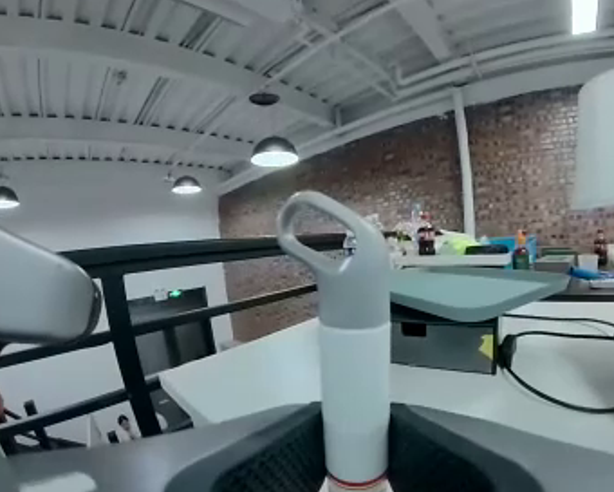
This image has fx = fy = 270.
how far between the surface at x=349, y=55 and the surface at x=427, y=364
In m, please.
3.207 m.

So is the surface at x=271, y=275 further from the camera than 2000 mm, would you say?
Yes.

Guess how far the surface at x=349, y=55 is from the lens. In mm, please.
2616 mm.

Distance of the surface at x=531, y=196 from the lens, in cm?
215.7 cm.

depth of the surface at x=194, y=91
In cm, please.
323.6 cm.

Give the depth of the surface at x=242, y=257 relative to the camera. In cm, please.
98.7 cm.

